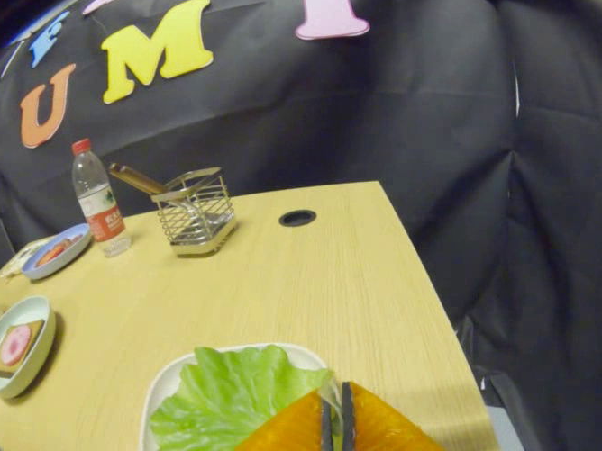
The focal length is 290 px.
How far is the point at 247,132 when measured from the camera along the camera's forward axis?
0.668 m

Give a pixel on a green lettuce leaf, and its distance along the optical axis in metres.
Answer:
(223, 400), 0.138 metres

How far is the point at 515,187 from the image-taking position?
557mm

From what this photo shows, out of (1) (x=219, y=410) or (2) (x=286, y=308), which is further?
(2) (x=286, y=308)

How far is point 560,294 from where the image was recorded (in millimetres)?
407

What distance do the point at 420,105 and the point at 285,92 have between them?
12.46 inches

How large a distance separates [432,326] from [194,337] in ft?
0.682

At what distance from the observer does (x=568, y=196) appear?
1.245ft

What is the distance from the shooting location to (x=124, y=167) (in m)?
0.286

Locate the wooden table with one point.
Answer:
(263, 293)

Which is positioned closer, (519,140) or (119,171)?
(119,171)

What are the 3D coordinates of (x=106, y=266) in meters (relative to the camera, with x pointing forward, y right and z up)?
(0.431, -0.355, -0.066)

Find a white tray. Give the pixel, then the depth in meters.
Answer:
(160, 392), 0.157 meters

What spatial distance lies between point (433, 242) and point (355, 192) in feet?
1.139

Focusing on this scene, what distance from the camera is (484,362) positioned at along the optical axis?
0.674 metres

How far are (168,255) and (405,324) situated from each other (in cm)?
36.3

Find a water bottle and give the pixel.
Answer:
(99,199)

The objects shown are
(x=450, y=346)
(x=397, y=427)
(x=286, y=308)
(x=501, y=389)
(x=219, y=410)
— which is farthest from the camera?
(x=501, y=389)

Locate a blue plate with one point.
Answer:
[56, 252]

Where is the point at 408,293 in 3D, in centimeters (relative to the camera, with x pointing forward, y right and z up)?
(24.3, 9.7, -7.0)

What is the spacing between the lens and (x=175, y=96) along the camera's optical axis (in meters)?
0.634

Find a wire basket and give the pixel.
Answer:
(198, 213)

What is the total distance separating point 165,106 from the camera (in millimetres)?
645
